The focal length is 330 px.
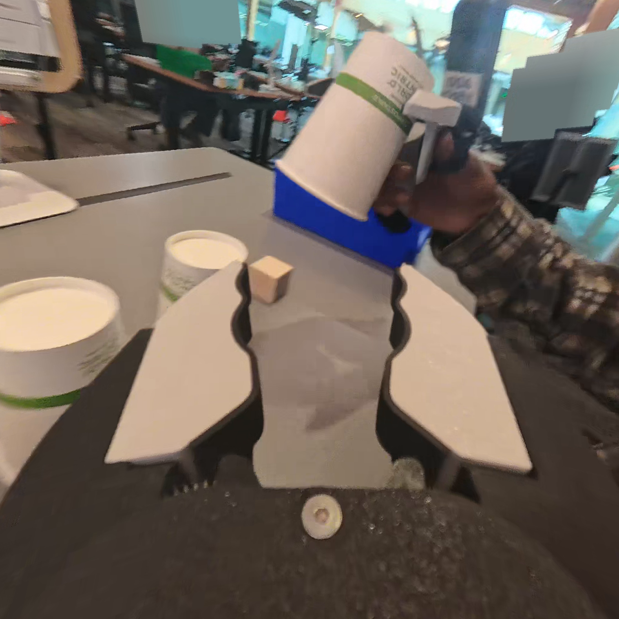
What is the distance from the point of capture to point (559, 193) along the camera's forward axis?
1.466 metres

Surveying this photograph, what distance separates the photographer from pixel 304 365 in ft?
1.141

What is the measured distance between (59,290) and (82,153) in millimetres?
3012

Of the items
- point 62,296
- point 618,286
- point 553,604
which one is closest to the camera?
point 553,604

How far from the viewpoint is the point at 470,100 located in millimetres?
288

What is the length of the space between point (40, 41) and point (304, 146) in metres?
0.409

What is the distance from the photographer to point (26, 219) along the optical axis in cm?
42.8

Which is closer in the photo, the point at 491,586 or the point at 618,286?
the point at 491,586

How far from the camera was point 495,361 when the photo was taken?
81 millimetres

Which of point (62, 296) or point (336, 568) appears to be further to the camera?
point (62, 296)

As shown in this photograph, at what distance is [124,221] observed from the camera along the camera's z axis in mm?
487

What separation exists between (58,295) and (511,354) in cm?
23.2

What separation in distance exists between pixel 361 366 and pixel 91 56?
4.799 metres

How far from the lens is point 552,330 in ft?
1.259

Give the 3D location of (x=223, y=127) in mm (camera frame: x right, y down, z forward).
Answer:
(-856, -1856, 3261)

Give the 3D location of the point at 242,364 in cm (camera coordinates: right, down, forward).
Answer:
(-1.6, 1.3, 8.1)

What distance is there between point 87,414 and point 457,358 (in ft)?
0.274

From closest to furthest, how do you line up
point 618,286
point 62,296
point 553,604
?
point 553,604 < point 62,296 < point 618,286

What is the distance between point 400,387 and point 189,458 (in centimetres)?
4.5

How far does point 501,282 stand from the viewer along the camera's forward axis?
359mm

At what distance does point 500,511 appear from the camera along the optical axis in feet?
0.178

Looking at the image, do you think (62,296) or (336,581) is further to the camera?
(62,296)

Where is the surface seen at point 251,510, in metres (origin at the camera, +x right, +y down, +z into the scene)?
(-0.008, 0.030, 0.052)
